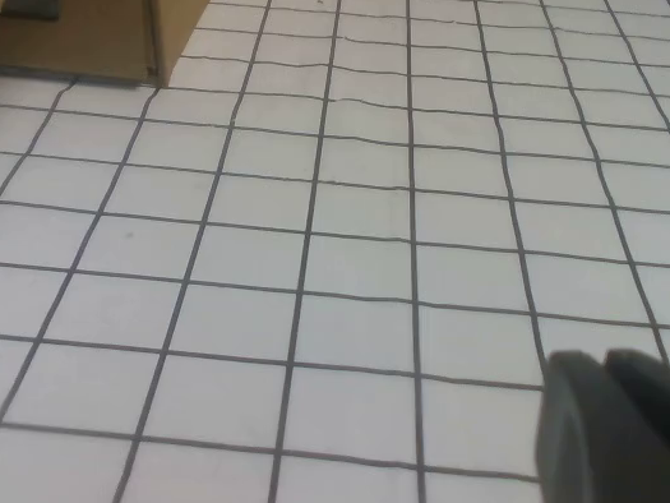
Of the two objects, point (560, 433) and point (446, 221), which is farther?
point (446, 221)

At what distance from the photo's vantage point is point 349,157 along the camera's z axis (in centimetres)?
39.0

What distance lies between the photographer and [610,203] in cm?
37.5

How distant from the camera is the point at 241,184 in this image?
14.48 inches

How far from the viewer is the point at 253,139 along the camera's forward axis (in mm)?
397

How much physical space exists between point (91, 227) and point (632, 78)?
1.074 ft

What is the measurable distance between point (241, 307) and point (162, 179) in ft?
0.309

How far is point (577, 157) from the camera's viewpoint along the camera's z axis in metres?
0.403

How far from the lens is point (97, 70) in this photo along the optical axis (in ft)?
1.378

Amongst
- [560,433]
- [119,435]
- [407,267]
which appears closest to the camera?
[560,433]

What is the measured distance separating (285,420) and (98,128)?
0.207 metres

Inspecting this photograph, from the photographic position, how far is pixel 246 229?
0.343 m

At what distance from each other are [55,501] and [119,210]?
14.7cm

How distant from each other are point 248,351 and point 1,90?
0.767ft

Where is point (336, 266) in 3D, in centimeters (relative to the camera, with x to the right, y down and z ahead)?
(0.1, 0.6, 32.8)

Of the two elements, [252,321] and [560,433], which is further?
[252,321]

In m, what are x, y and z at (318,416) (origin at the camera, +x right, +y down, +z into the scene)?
(-0.006, 0.058, 0.269)

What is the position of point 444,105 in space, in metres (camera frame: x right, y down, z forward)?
(0.061, -0.082, 0.435)

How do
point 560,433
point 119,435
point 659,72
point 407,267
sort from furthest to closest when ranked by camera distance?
point 659,72 → point 407,267 → point 119,435 → point 560,433

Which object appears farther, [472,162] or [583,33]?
[583,33]

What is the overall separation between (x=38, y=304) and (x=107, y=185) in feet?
0.262

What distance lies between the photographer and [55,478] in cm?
24.4

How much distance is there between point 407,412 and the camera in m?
0.273
